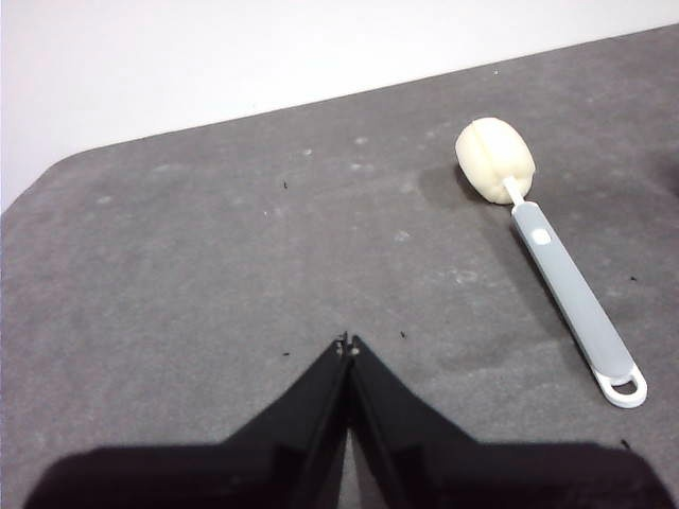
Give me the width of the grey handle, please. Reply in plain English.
Maybe 20 mm.
